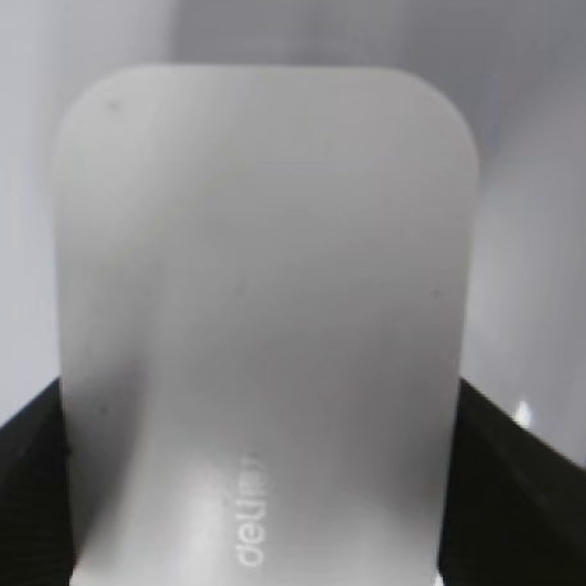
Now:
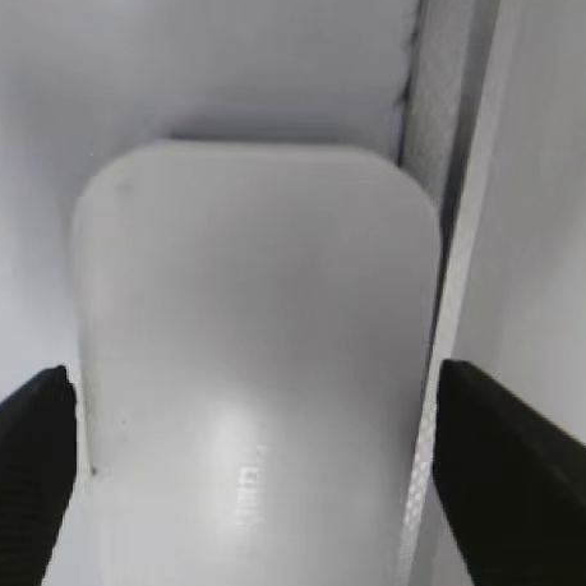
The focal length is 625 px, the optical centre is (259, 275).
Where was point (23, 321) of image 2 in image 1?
out of view
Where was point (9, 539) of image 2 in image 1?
on the gripper
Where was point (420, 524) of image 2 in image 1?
out of view
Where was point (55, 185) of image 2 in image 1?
out of view
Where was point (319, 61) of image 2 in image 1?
out of view
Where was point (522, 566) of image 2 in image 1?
on the gripper
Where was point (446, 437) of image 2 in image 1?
on the gripper
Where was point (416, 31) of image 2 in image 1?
out of view
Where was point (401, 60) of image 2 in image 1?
out of view
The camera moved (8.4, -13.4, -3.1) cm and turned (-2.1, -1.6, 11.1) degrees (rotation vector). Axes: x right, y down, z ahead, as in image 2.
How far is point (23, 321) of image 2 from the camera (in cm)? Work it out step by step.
Same point in image 1: out of view, so can't triangulate
Estimated depth ≈ 15.0 cm
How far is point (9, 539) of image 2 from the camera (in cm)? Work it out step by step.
Same point in image 1: it moves with the camera, so can't triangulate
Estimated depth ≈ 9.2 cm
